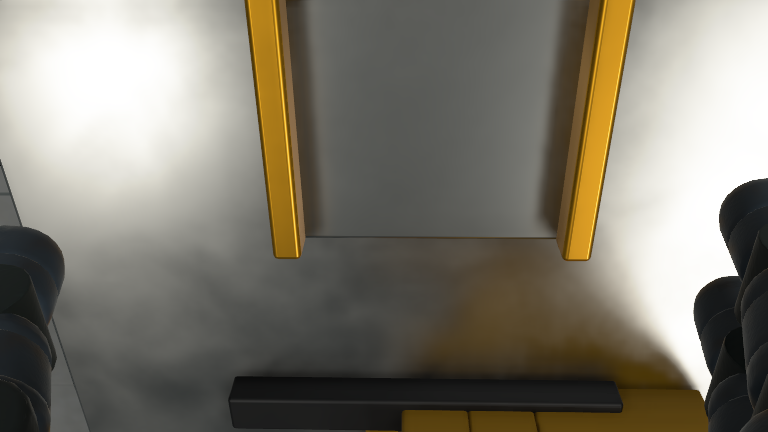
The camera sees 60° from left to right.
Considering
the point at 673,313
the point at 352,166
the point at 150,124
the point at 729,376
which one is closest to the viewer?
the point at 729,376

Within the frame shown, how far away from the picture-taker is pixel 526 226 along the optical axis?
240mm

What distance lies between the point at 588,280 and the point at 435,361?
0.079 meters

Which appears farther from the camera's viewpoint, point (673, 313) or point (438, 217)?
point (673, 313)

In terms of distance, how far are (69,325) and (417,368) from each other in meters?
0.161

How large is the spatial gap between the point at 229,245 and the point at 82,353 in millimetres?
98

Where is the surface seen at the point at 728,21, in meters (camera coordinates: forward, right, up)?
(0.229, 0.117, 0.066)

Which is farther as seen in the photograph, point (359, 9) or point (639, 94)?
point (639, 94)

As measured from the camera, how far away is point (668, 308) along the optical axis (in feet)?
0.956

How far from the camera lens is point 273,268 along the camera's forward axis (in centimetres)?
28.7

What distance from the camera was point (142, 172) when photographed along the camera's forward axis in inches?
10.44

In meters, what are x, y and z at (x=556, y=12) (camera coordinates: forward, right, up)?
(0.202, 0.052, 0.061)

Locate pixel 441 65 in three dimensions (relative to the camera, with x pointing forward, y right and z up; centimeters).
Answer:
(21.1, 1.8, 4.7)

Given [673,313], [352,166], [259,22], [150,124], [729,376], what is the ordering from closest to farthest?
1. [729,376]
2. [259,22]
3. [352,166]
4. [150,124]
5. [673,313]

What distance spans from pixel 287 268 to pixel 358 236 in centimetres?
5.5

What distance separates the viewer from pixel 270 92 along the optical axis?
20.2 cm

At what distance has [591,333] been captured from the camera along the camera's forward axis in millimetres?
300

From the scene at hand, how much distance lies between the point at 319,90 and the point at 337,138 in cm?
1.8

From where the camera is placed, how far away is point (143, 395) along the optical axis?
1.075 feet

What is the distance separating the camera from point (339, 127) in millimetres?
223

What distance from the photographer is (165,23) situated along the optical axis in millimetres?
235

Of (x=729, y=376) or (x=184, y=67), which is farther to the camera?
(x=184, y=67)

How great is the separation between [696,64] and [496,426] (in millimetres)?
170
